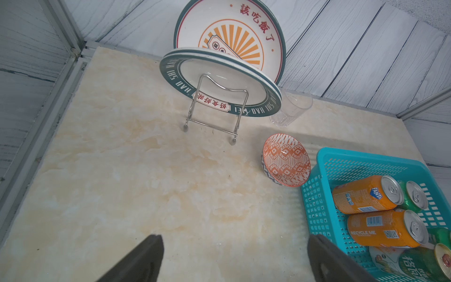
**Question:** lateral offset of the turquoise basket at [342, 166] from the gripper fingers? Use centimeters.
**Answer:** right 25.2 cm

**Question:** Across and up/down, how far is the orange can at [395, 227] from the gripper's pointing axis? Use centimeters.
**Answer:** right 29.9 cm; down 16.0 cm

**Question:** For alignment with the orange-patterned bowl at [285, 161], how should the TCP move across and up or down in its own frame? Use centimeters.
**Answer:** right 13.4 cm; down 11.0 cm

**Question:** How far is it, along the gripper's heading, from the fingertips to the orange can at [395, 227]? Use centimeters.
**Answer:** 13.1 cm

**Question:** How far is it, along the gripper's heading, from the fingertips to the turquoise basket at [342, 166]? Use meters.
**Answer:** 0.237 m

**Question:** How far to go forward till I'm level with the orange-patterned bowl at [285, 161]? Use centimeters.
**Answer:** 26.5 cm

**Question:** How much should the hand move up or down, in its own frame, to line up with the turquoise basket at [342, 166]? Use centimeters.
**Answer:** down 10.8 cm

